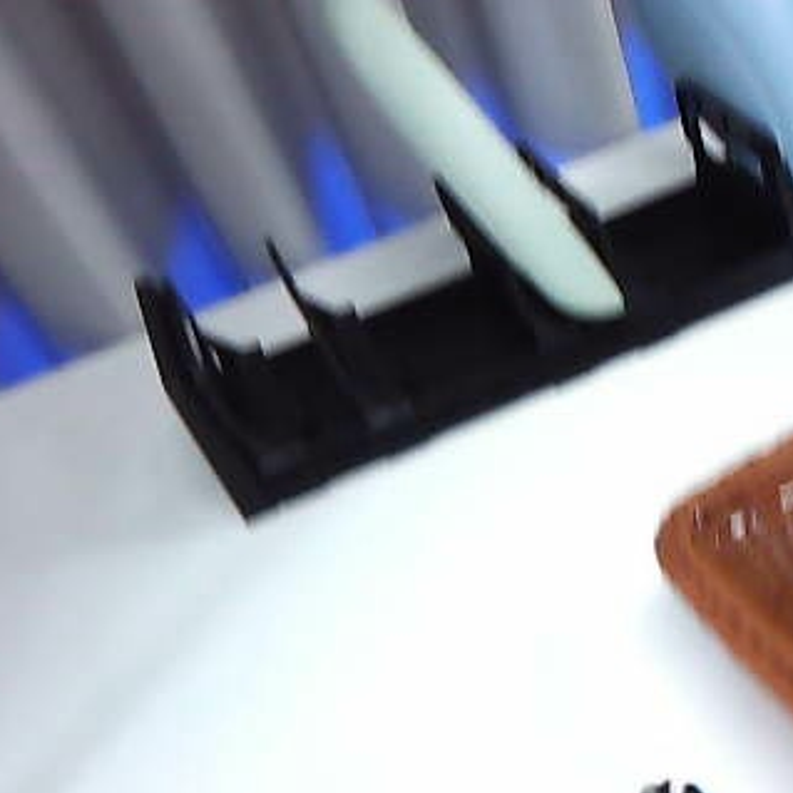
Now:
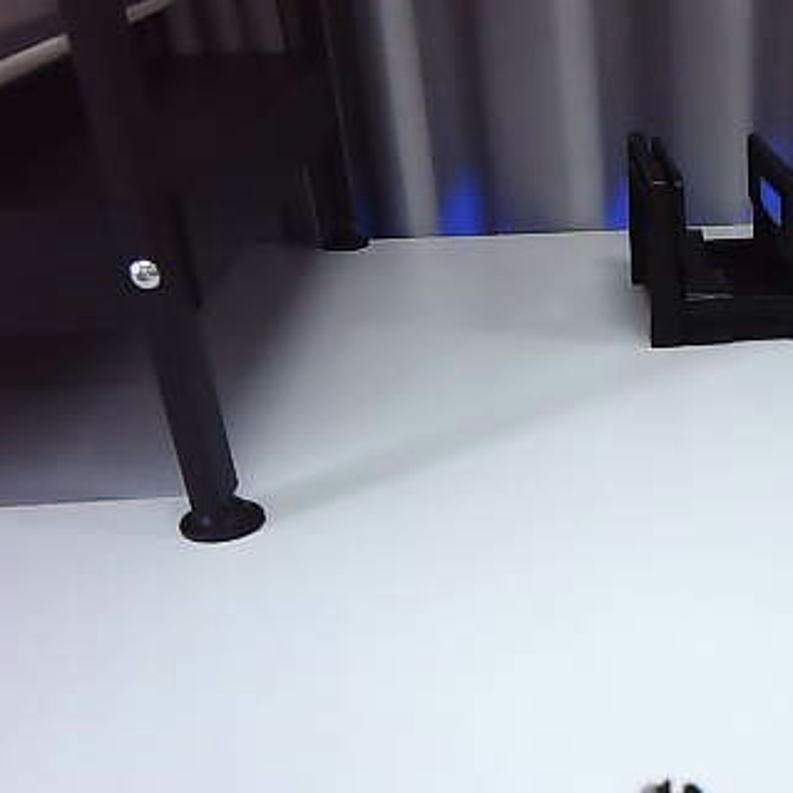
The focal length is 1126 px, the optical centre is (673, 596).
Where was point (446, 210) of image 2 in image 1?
out of view
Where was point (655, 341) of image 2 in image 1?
[243, 509]
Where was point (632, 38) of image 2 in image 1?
[108, 113]
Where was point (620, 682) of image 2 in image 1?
out of view
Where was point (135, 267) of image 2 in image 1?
out of view
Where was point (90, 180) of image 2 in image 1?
out of view
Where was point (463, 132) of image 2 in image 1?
out of view
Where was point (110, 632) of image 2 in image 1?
out of view
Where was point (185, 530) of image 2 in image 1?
out of view
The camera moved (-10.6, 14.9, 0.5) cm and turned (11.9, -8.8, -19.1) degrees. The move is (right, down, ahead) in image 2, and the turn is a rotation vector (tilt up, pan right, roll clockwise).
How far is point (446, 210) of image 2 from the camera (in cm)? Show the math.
Same point in image 1: out of view, so can't triangulate
Depth ≈ 74.4 cm
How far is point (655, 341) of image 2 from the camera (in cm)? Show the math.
Same point in image 1: (243, 509)
Lens distortion: small
Corrected for the turn = (243, 509) rotated by (-11.9, 8.8, 19.1) degrees = (442, 637)
Parallax in y = 637 - 341 = 296 px
Pixels from centre = 637 - 596 = 41 px
Depth = (focal length · move down - pixels from centre · move ahead) / parallax = (1126 · 14.9 - 41 · 0.5) / 296 = (16777.4 - 20.5) / 296 = 16756.9 / 296 = 56.6 cm
